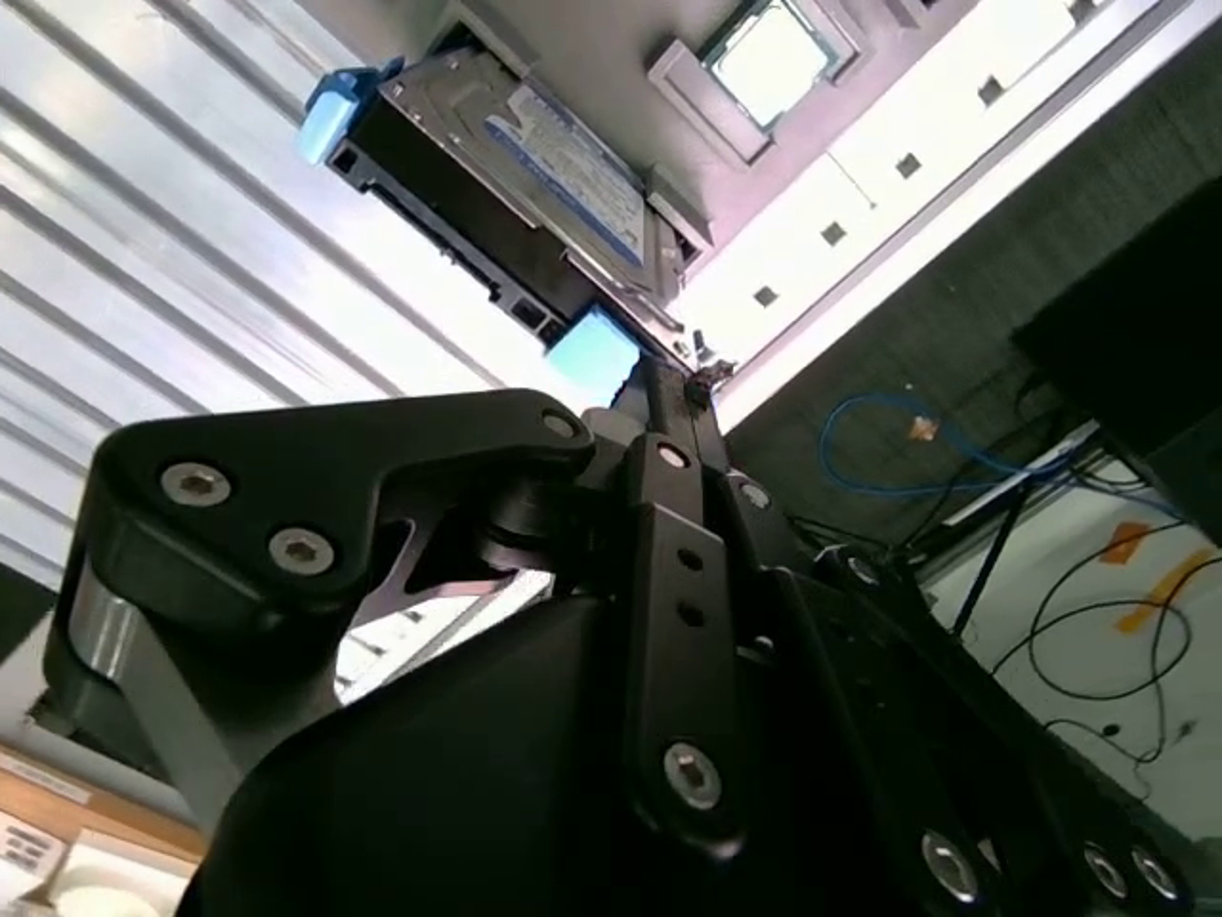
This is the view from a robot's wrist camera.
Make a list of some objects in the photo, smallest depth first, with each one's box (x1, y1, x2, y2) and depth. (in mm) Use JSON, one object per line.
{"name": "black box", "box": [1016, 180, 1222, 543], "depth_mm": 1036}
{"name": "black cable", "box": [949, 480, 1033, 640], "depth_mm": 1165}
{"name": "black cable", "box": [1010, 371, 1050, 422], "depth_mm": 1254}
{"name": "blue cable", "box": [819, 394, 1069, 497], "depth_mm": 1312}

